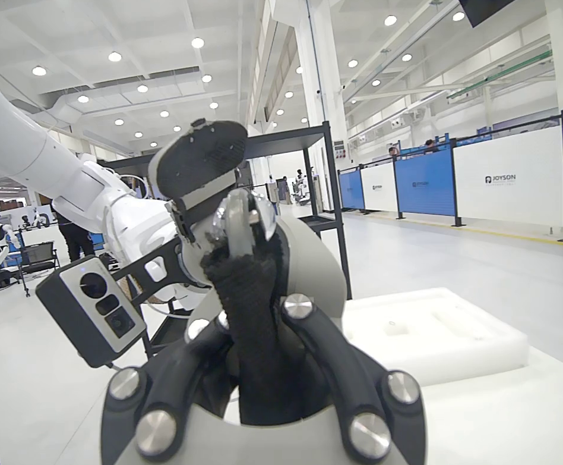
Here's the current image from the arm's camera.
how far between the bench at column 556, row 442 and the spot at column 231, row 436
About 15.6 in, straight-line.
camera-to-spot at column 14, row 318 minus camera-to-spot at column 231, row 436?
The spot at column 14, row 318 sits 103.7 in further back.
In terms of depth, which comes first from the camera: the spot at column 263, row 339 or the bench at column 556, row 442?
The spot at column 263, row 339 is in front.
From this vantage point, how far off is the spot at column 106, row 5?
Estimated at 141.0 in.
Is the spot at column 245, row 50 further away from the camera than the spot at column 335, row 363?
yes
